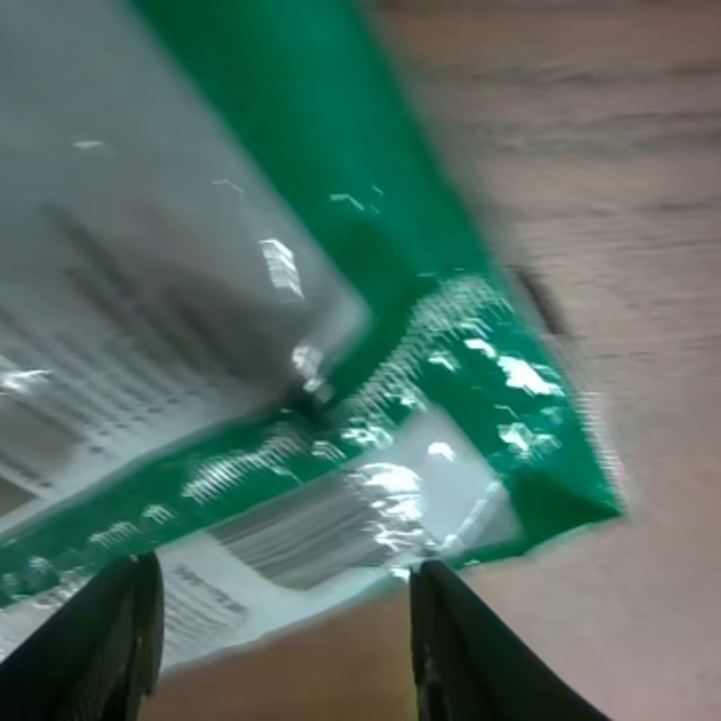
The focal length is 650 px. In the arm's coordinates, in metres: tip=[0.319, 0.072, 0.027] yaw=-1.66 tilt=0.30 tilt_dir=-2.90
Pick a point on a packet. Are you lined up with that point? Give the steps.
Packet: pixel (79, 317)
Going straight down, the gripper lands at: (254, 451)
Offset right in the image: about -0.026 m
Offset up in the image: about 0.030 m
Image right, in the arm's axes = (cos(yaw), sin(yaw)) = (cos(-1.66), sin(-1.66)) = (-0.089, -0.996)
Image up, in the arm's axes = (-sin(yaw), cos(yaw)) = (0.996, -0.089)
Move = offset right * image right + offset up * image up = -0.026 * (-0.089, -0.996) + 0.030 * (0.996, -0.089) = (0.032, 0.023) m
Goal = tip + move = (0.319, 0.072) + (0.032, 0.023) = (0.351, 0.095) m
Distance to move = sqrt(0.032^2 + 0.023^2) = 0.039 m
Lined up (within 0.02 m)? 0.039 >= 0.02, so no
